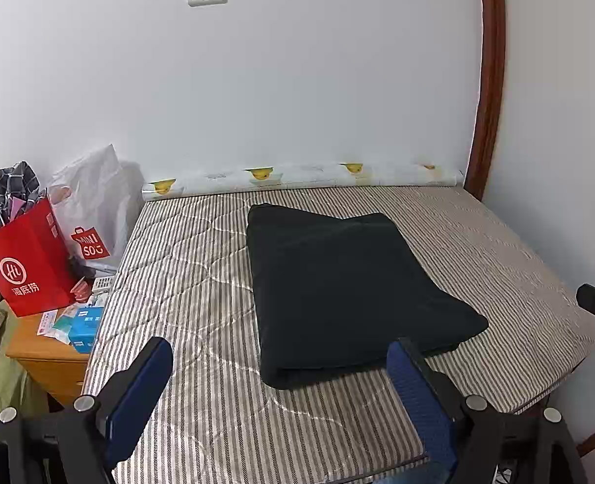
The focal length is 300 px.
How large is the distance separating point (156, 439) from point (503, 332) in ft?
1.567

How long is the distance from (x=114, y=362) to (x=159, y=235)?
11.74 inches

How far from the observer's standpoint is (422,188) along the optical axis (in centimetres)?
76.5

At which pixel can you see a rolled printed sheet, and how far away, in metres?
(299,174), 0.717 metres

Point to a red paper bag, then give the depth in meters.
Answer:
(24, 267), 0.483 meters

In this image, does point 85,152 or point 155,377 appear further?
point 85,152

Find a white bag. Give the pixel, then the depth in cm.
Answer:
(92,212), 57.0 cm

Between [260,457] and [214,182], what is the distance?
0.595m

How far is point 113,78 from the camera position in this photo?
536 mm

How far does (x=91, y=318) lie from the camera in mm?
494

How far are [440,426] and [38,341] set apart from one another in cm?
80.3

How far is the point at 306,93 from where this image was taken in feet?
2.171

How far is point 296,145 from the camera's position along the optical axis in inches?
28.60

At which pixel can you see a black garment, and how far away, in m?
(343,290), 0.354 m

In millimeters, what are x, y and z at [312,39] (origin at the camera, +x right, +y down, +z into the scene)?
(42, -480, 590)

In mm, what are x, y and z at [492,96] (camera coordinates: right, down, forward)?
(595, -441, 686)

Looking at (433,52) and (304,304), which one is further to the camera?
(433,52)

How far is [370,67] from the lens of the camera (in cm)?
64.7

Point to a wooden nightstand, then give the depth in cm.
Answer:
(49, 355), 46.7 cm

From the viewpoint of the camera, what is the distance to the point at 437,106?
72.5 cm

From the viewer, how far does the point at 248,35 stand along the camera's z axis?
0.561 m

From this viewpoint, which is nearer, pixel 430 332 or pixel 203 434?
pixel 203 434
